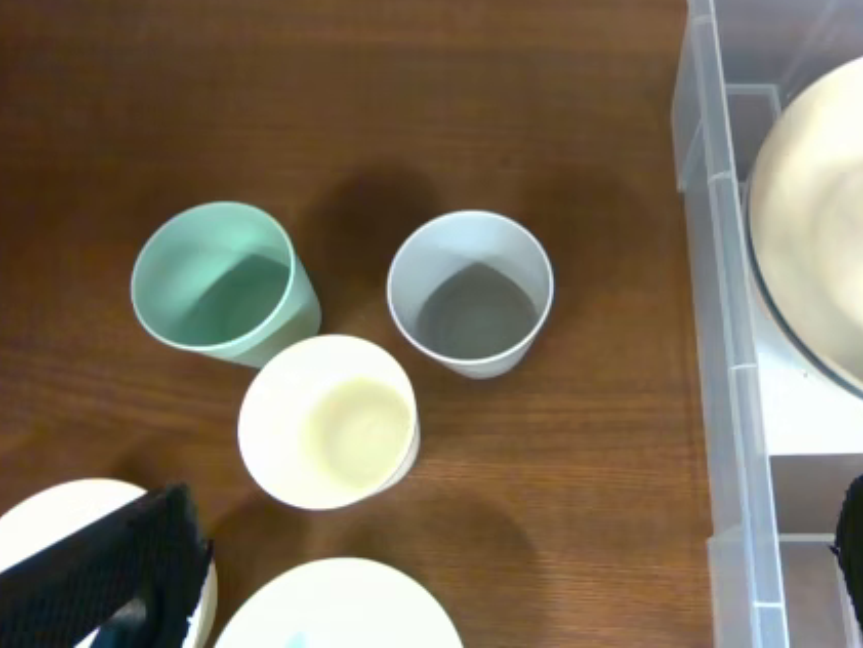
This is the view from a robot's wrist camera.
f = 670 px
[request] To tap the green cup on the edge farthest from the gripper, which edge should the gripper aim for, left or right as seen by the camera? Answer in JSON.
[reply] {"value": "left"}
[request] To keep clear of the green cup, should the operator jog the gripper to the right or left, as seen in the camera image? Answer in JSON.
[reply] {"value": "right"}
